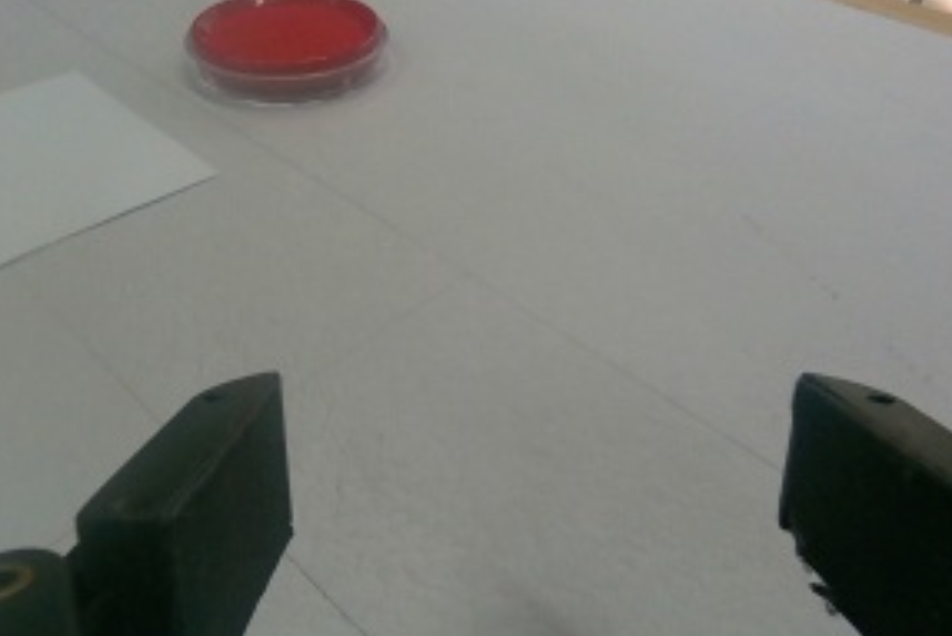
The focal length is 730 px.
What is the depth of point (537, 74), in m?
0.30
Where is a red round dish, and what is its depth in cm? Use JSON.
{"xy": [277, 41], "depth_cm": 28.5}
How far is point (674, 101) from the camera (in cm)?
28.8
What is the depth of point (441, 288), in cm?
20.6
